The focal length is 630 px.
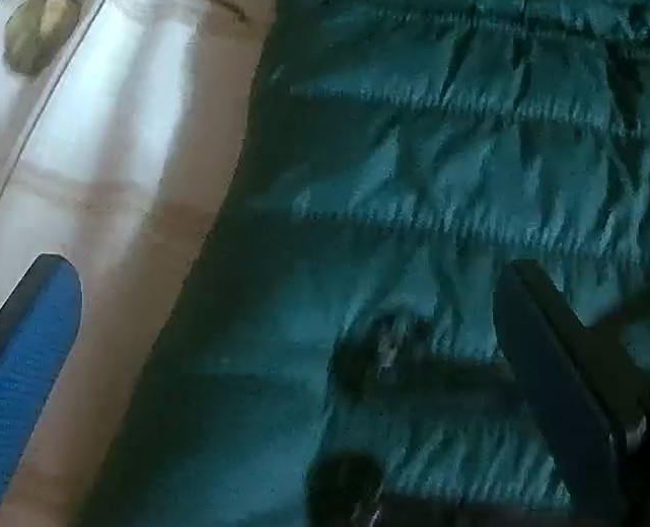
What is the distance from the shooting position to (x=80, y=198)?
197 mm

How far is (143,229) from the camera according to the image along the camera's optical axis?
0.195 m

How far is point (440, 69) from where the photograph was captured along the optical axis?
0.201 meters

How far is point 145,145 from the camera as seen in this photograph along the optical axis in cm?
20.9

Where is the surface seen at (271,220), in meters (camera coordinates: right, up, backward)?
(-0.015, 0.012, -0.173)

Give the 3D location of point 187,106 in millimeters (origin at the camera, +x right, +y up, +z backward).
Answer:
(-51, 57, -220)

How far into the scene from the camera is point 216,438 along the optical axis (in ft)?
0.465

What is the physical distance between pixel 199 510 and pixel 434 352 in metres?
0.070

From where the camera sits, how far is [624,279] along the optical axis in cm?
17.0

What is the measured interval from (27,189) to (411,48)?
5.58 inches

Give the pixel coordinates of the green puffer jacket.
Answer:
[549,159]

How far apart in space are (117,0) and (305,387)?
7.29 inches

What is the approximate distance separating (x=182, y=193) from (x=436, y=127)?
8.6 centimetres

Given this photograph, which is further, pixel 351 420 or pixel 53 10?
pixel 53 10

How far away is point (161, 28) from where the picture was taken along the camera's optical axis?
0.237m

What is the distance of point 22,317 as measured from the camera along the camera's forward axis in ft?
0.303

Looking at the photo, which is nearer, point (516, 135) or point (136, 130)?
point (516, 135)

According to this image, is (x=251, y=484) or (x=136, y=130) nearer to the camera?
(x=251, y=484)
